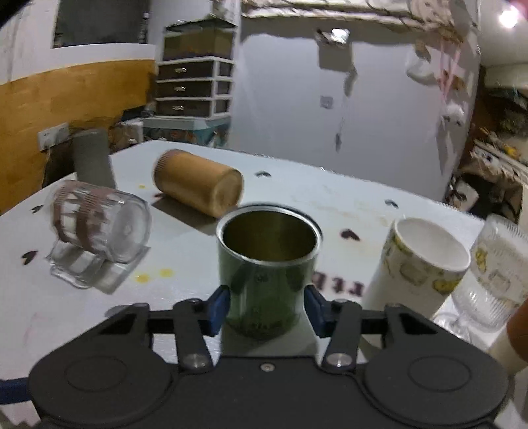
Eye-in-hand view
Which way, right or left, should the view swing so the shot moves off the beige cup at pixel (424, 262) and onto the green metal cup at pixel (268, 245)? left
If x were measured leftward from the right edge, which of the beige cup at pixel (424, 262) and the image centre would have the higher x, the object or the centre? the centre
